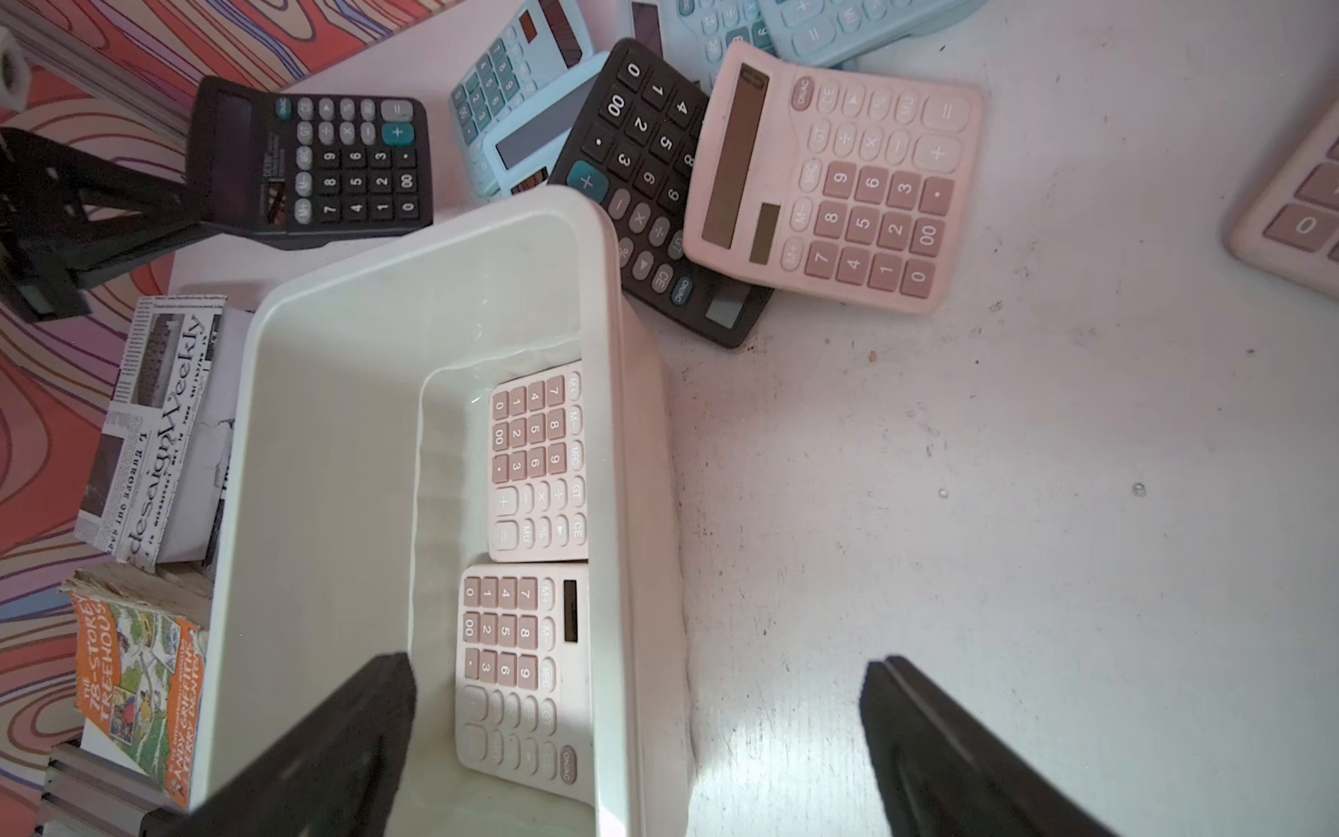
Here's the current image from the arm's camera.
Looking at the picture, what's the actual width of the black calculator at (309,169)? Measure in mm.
roughly 98 mm
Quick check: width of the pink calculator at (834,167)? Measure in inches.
roughly 5.9 in
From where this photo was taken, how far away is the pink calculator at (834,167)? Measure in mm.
roughly 264 mm
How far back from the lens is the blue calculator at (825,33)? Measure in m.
roughly 0.282 m
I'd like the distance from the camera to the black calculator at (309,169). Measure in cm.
roughly 31.2 cm
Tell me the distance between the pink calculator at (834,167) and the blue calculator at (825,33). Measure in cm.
roughly 8.6 cm
